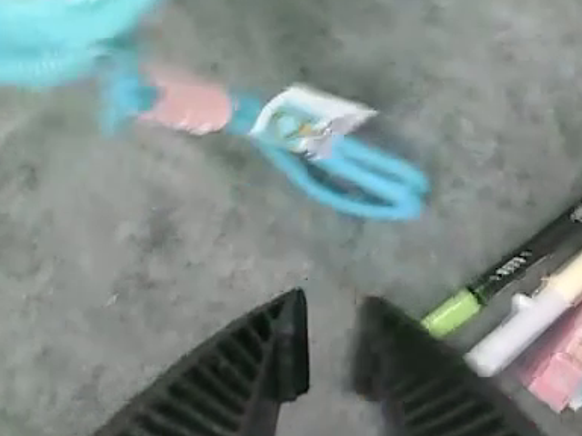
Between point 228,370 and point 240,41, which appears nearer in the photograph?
point 228,370

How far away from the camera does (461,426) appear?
95 millimetres

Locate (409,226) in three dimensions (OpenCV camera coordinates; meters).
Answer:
(0.047, 0.003, 0.265)

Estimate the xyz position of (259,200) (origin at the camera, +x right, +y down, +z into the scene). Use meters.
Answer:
(-0.012, -0.007, 0.261)

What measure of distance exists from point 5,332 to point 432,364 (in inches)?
7.90

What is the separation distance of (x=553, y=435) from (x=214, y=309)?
14.9cm

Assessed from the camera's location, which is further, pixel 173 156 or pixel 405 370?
pixel 173 156

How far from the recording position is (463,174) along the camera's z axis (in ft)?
0.863

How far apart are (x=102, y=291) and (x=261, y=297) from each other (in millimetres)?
58

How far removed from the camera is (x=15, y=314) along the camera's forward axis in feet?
0.866

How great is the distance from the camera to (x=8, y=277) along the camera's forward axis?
262 millimetres

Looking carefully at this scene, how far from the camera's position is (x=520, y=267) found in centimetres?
25.7

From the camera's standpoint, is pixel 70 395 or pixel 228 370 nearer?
pixel 228 370

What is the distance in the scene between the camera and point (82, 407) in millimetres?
270

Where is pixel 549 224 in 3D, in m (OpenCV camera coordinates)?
(0.101, 0.003, 0.257)

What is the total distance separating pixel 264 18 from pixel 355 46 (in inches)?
1.37

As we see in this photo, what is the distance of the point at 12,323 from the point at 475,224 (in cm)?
17.7

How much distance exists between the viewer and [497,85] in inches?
10.18

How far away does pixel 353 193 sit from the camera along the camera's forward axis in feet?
0.852

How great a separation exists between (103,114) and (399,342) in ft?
0.568

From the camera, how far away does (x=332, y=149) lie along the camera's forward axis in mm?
256
